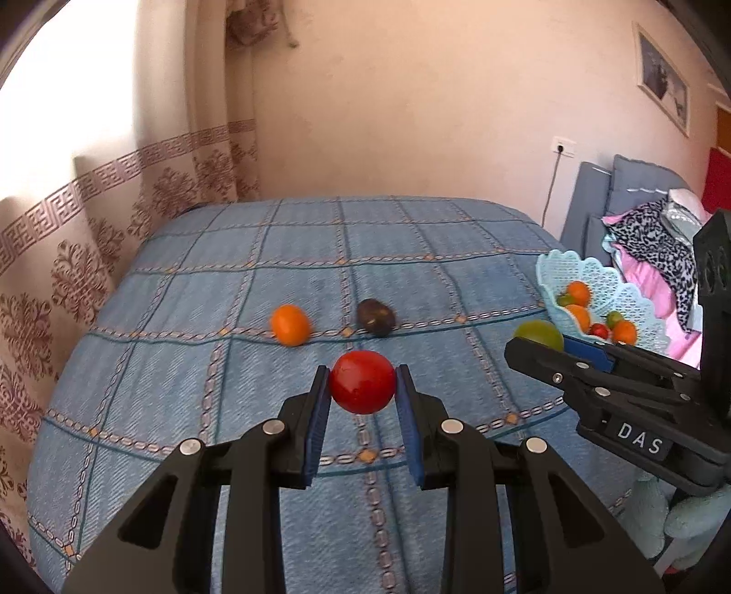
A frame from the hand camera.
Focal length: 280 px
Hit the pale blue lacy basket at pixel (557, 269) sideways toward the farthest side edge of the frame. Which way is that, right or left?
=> left
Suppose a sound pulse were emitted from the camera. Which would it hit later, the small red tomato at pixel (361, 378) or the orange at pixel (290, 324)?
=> the orange
